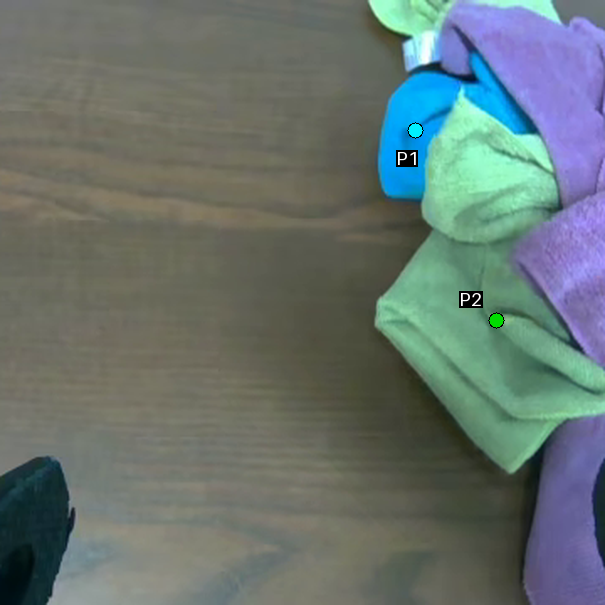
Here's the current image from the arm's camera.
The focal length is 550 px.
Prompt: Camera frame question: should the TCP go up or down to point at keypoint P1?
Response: up

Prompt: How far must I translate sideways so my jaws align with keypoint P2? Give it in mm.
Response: right 99

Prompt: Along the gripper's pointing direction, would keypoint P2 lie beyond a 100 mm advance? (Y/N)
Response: Y

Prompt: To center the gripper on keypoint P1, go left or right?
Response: right

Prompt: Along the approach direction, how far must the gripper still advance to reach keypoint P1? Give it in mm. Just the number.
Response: 297

